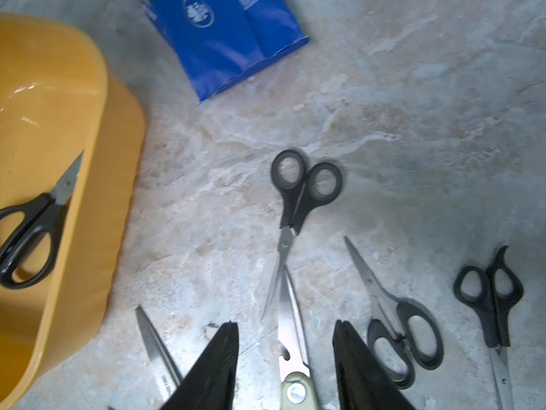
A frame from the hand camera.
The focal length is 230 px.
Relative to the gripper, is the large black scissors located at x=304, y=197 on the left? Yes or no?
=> No.
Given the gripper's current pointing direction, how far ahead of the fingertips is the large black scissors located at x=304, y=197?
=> 12.5cm.
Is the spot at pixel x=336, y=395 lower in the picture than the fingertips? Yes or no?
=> Yes.
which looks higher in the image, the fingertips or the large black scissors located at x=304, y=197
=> The large black scissors located at x=304, y=197.
